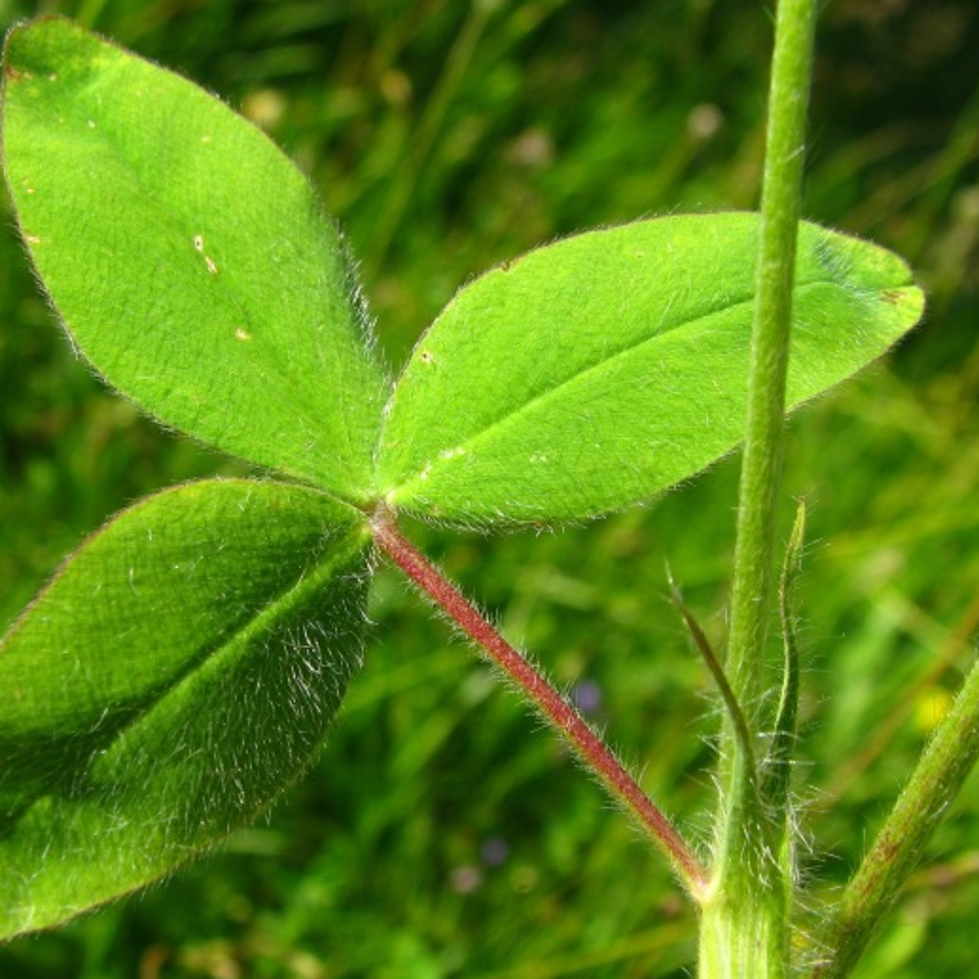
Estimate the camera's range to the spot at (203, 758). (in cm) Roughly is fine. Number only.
11
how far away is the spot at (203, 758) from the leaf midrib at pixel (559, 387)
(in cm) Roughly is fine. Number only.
3
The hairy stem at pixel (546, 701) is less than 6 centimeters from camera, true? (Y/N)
N
